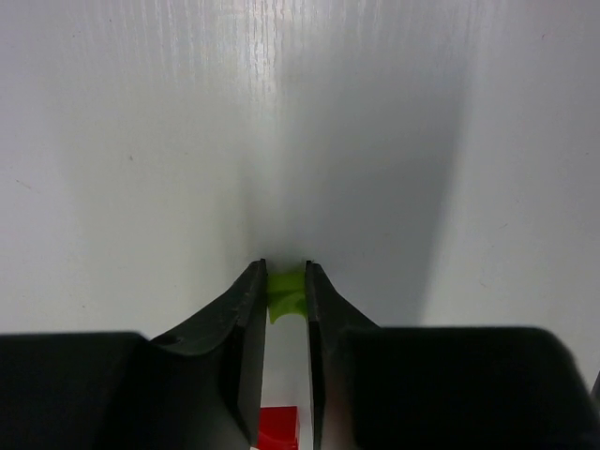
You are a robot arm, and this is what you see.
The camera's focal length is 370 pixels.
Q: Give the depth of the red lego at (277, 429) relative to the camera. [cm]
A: The camera depth at the red lego at (277, 429) is 17.3 cm.
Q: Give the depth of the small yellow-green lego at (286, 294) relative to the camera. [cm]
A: The camera depth at the small yellow-green lego at (286, 294) is 14.7 cm.
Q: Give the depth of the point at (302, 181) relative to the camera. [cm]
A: The camera depth at the point at (302, 181) is 13.6 cm.
